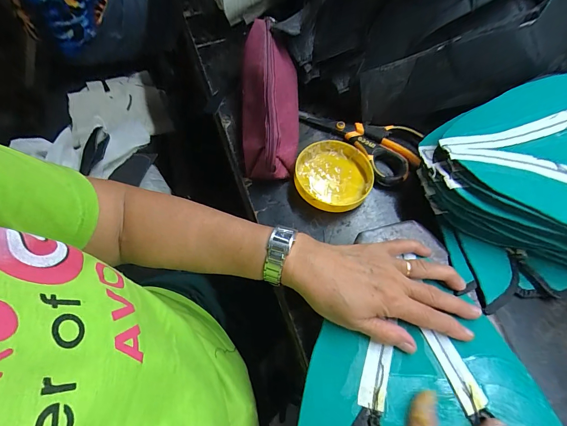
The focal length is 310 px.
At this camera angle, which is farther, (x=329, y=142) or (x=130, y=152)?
(x=130, y=152)

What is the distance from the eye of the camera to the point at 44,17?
27.79 inches

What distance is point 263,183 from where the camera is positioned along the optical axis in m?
0.40

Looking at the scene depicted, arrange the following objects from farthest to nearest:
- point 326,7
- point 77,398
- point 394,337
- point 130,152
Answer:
1. point 130,152
2. point 326,7
3. point 394,337
4. point 77,398

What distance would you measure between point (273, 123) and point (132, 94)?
2.021 ft

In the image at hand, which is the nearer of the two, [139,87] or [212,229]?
[212,229]

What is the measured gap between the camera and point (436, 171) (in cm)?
33.3

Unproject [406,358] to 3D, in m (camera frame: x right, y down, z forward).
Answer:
(0.112, 0.134, 0.289)

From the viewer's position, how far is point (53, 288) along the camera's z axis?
7.00 inches

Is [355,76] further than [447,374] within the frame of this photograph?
Yes

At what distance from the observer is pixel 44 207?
8.85 inches

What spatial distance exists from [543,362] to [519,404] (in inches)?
2.60

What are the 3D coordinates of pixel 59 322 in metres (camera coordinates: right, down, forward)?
(-0.129, 0.063, 0.168)

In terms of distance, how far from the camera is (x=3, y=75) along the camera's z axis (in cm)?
129.1

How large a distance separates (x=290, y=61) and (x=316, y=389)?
39.1 centimetres

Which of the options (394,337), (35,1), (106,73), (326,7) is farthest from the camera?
(106,73)

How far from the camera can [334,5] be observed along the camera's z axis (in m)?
0.37

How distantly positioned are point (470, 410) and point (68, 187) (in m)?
0.39

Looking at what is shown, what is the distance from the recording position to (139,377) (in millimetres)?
200

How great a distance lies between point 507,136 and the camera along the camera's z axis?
0.34 metres

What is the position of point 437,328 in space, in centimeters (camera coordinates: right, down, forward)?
(13.9, 10.6, 28.9)

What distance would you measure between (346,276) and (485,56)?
0.917 feet

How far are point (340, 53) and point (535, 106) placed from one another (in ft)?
0.69
